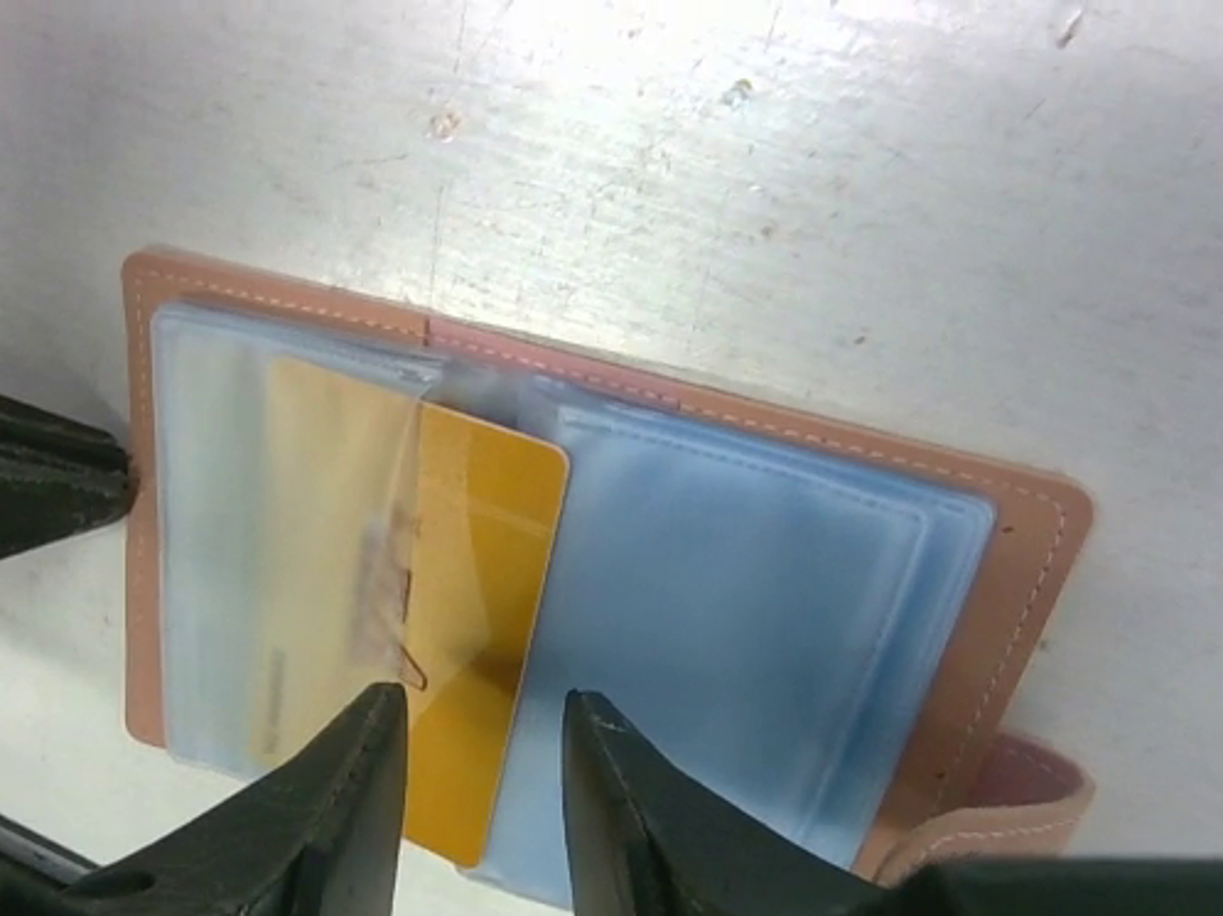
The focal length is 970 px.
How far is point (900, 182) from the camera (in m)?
0.125
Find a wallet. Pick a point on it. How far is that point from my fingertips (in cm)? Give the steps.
Where the fingertips would meet: at (481, 707), depth ~ 14.9 cm
Wallet: at (492, 521), depth ~ 15.8 cm
Ahead = object depth - fingertip depth = 15.8 - 14.9 = 0.9 cm
Right of the fingertips ~ 0.2 cm
Down from the fingertips ~ -2.9 cm
Distance = sqrt(ahead**2 + right**2 + down**2) = sqrt(0.9**2 + 0.2**2 + (-2.9)**2) = 3.0 cm
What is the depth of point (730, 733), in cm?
15.9
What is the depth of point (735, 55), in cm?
12.6
